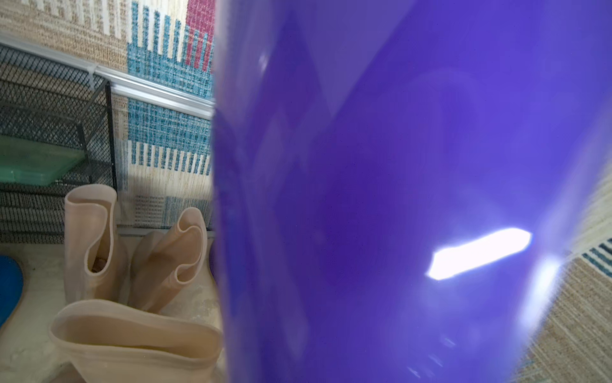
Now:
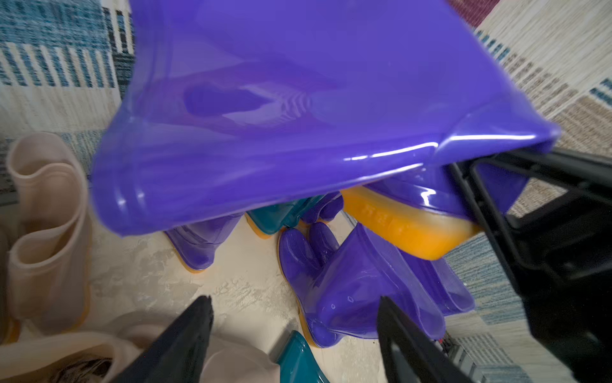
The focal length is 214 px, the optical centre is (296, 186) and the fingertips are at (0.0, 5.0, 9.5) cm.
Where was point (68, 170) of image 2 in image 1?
[197, 231]
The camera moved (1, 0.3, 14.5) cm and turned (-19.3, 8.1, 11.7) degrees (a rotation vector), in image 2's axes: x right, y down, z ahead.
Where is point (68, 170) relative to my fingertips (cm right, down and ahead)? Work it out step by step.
Match in image 1: (197, 231)
Lens distortion: small
Without the rotation = (197, 231) rotated by (19.3, -8.1, -11.7) degrees = (166, 182)
Disparity in x = 166 - 68 = 98 px
Pixels from centre = 166 - 296 = -130 px
Depth = (focal length × move right - pixels from centre × move ahead) / disparity = (214 × 1 - (-130) × 14.5) / 98 = (214 - (-1885)) / 98 = 2099 / 98 = 21.4 cm
Right of the camera ≈ -22.8 cm
Down from the camera ≈ -1.4 cm
From the fingertips = (right, down, depth) - fingertips = (-22.8, -1.4, 21.4) - (0.0, 5.0, 9.5) = (-22.8, -6.4, 11.9) cm
Between the fingers? no
